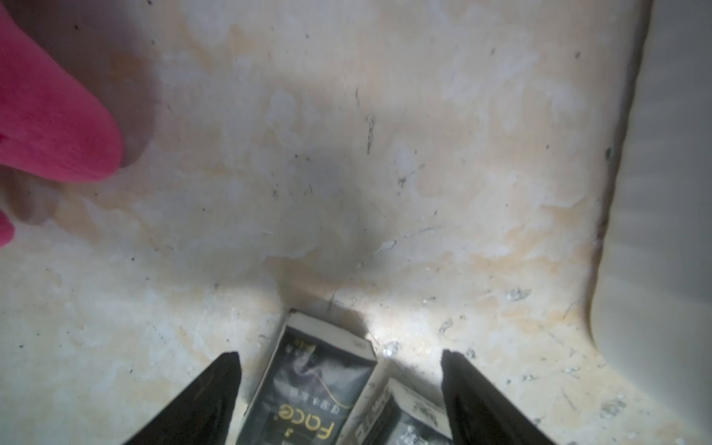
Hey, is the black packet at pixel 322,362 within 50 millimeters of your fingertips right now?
yep
